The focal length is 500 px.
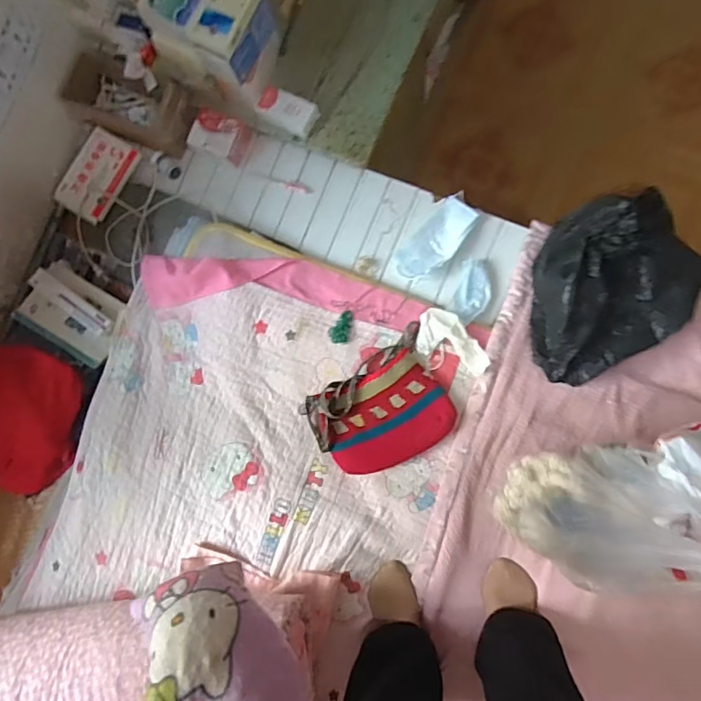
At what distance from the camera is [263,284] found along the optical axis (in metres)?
0.937

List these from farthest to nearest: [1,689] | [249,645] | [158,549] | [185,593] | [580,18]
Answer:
[580,18] → [158,549] → [1,689] → [185,593] → [249,645]

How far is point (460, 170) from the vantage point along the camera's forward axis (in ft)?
5.237

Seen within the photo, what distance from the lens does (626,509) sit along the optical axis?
0.570 metres

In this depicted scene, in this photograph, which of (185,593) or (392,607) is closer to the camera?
(185,593)

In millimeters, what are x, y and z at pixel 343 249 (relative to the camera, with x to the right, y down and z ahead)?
(-13, -194, 960)

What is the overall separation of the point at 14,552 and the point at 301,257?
0.851 m

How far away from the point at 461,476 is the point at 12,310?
93.3cm

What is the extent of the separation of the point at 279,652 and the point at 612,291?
2.266 feet

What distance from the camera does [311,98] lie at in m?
0.932

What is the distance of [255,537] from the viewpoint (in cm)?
91.8

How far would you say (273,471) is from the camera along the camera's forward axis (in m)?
0.922

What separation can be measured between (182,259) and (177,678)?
699 mm

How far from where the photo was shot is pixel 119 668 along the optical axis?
728mm

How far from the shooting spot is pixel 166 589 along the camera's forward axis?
1.768ft

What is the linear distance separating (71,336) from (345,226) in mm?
580

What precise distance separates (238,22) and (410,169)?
529 millimetres

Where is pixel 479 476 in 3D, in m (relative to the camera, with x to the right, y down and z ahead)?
(0.223, 0.220, 0.868)

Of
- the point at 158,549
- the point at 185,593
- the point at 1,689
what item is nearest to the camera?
the point at 185,593

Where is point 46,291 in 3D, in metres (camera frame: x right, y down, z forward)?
(-0.608, -0.118, 1.000)

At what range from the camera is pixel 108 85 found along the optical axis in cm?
96.4

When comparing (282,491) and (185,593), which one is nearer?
(185,593)

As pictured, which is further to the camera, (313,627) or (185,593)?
(313,627)
